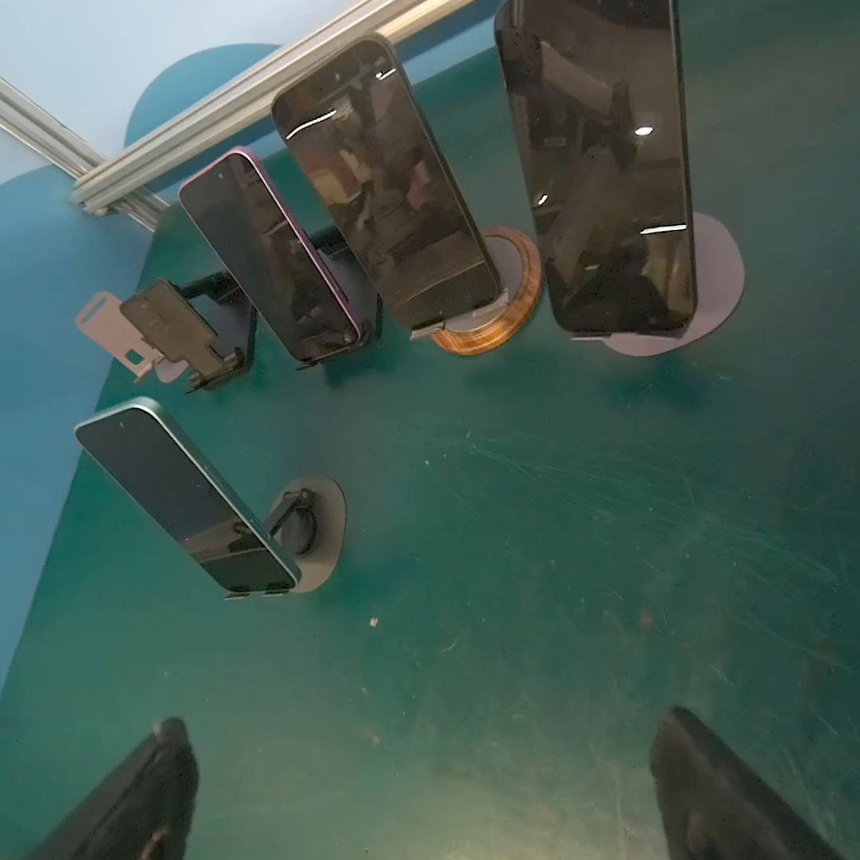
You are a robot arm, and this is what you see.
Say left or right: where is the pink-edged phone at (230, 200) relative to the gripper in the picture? left
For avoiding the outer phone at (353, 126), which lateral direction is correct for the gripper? right
